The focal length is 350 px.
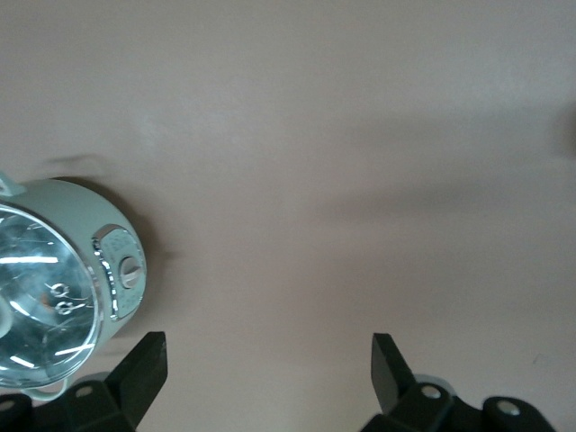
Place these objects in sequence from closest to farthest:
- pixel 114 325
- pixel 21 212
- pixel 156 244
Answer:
pixel 21 212
pixel 114 325
pixel 156 244

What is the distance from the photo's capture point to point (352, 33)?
0.440m

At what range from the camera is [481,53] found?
1.444 feet

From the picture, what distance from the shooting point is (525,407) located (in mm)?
97

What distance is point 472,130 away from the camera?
18.24 inches

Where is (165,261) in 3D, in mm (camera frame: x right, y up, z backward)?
(-190, -63, -527)

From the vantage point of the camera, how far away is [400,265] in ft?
1.684

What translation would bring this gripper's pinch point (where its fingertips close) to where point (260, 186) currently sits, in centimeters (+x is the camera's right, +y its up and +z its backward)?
(-3.2, 10.9, -32.9)

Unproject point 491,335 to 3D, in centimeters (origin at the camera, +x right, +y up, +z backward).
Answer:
(31.1, -17.9, -53.5)

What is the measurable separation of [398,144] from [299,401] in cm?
44.0

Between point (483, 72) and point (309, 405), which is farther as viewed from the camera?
point (309, 405)

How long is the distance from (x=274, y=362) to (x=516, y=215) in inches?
16.73

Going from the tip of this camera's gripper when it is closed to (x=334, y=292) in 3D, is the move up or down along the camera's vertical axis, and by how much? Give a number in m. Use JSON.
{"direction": "down", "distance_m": 0.047}

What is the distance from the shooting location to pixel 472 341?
53.9cm

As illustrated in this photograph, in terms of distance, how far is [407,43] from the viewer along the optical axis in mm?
441

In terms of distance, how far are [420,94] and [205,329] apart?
0.467 m

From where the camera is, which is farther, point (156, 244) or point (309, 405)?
point (309, 405)

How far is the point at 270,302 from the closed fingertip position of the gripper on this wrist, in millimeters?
379

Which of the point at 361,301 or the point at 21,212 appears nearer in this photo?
the point at 21,212

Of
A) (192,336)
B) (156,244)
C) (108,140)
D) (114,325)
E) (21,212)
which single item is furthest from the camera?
(192,336)

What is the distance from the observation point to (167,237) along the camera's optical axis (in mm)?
517

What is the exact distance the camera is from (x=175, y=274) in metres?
0.531

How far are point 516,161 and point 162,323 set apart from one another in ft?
1.880

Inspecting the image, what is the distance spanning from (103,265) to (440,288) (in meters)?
0.460

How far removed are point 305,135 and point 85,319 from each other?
387 millimetres

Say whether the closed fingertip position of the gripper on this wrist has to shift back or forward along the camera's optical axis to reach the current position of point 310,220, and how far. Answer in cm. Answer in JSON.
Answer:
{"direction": "forward", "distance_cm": 33.8}

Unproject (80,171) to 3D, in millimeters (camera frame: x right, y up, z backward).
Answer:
(-302, 70, -497)
